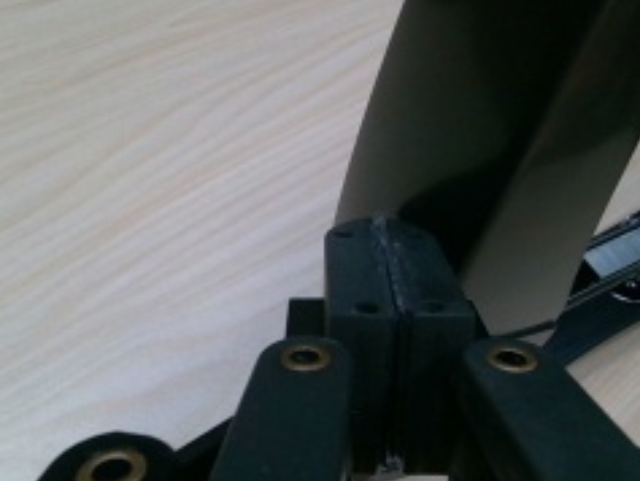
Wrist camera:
Input: If you measured straight from point [590, 17] to point [395, 314] with a ruler, what would you get (centimeters)? Number only.
Output: 5.3
Input: If you measured straight from point [247, 295] to point [160, 228] with a ruler, what would you get (centimeters)? Number only.
Output: 5.0
Input: If you measured straight from point [228, 276] to point [103, 17] with a ruler, what would you get (centimeters)? Number only.
Output: 18.6
Input: does point [590, 17] sit further than 4 cm away from the lens
True or false?
Output: True.
Input: How far is point [160, 228] from where the picture was taken (centimeters)? Number only.
Output: 24.9
Input: How much distance separates the camera from point [395, 314] (centimeters)? Number only.
Output: 8.6
